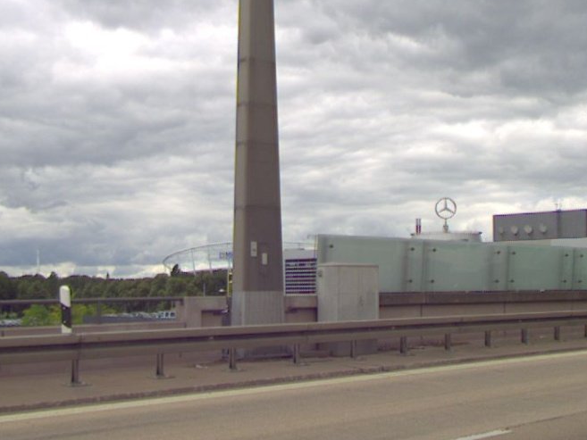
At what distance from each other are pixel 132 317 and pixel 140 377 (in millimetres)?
1585

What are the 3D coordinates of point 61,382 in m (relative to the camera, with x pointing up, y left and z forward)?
(-1.92, 2.85, 10.60)

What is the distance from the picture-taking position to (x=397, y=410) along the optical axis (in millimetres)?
9450

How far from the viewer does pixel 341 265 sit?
1505 centimetres

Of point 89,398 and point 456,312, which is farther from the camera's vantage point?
point 456,312

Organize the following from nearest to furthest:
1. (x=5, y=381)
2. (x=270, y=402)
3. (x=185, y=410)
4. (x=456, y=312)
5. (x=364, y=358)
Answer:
(x=185, y=410) < (x=270, y=402) < (x=5, y=381) < (x=364, y=358) < (x=456, y=312)

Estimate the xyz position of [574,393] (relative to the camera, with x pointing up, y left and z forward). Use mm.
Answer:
(-2046, -3401, 11055)

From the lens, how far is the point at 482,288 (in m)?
18.9

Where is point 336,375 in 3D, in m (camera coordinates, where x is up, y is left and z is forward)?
(-2.11, -0.58, 12.47)

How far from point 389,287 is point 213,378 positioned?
20.9 feet

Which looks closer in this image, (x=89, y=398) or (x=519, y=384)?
(x=89, y=398)

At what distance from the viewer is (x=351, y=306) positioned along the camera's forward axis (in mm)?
15179

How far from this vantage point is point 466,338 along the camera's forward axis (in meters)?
18.1

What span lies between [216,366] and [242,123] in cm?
391

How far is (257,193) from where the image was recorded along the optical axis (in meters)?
14.3

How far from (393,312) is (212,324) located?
4.51m

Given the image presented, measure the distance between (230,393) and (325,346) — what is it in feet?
14.9

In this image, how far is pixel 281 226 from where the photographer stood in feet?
48.0

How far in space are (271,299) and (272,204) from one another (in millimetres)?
1480

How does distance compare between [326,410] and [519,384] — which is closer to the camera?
[326,410]

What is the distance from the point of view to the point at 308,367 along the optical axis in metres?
12.7

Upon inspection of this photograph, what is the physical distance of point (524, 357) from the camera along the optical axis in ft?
50.6

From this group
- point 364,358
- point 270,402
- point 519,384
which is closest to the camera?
point 270,402
